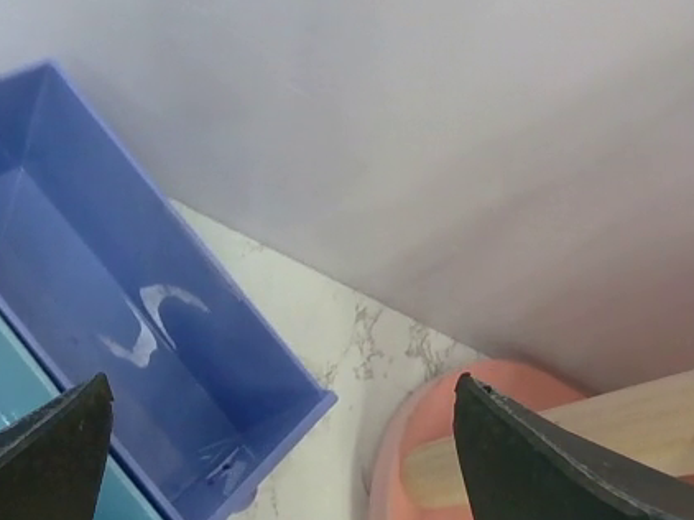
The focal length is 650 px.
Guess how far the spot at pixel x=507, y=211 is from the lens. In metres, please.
Its depth is about 0.290 m.

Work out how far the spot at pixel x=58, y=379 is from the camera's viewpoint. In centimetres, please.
It's about 19.0 cm away.

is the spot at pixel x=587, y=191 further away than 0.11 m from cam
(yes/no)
Yes

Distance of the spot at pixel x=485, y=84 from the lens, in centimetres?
Somewhere near 23.8 cm.

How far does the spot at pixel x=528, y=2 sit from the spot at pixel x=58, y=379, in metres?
I'd say 0.187 m.

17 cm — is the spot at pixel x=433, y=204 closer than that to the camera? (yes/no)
No

